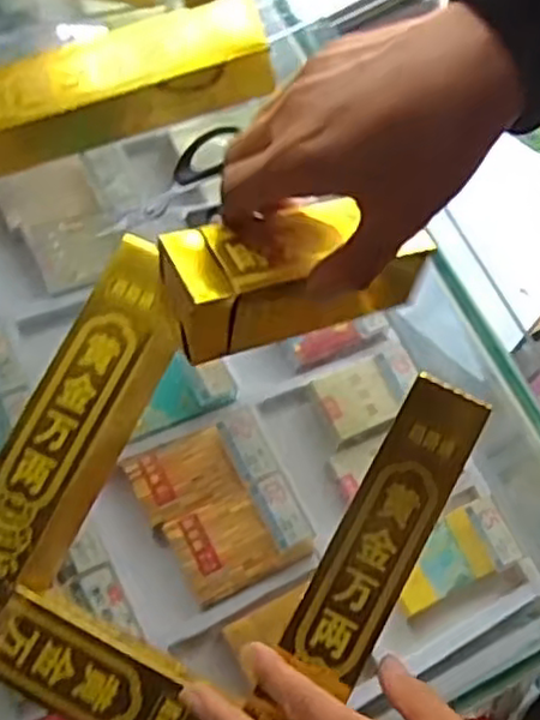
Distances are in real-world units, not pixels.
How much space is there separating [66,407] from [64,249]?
10.12 inches

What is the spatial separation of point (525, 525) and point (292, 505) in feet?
0.621

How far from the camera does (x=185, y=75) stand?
0.481 metres

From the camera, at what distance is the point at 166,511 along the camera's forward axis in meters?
0.576

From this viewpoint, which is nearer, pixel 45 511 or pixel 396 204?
pixel 396 204

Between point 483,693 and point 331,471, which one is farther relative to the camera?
point 331,471

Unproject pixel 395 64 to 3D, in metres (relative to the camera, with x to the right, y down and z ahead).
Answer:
(0.048, -0.109, 0.299)

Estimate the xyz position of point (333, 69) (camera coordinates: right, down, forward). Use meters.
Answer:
(0.026, -0.113, 0.317)

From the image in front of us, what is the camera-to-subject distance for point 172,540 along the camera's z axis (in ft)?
1.864

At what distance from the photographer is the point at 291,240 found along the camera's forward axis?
367 millimetres

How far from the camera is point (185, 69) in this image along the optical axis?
0.480 meters

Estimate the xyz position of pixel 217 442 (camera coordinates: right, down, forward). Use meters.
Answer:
(-0.038, 0.063, 0.599)

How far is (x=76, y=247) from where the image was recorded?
2.128ft

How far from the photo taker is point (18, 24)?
0.725 m

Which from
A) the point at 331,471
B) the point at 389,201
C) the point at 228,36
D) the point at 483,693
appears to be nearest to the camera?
the point at 389,201

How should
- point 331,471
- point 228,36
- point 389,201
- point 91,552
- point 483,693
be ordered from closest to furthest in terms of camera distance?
point 389,201 → point 483,693 → point 228,36 → point 91,552 → point 331,471

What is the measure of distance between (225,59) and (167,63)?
3.3 centimetres

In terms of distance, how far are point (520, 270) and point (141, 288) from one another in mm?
399

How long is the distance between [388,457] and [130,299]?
0.533 ft

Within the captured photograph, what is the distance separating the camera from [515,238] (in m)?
0.705

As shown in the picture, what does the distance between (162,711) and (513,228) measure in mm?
515

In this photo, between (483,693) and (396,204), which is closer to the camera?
(396,204)

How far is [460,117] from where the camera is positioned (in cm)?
29.6
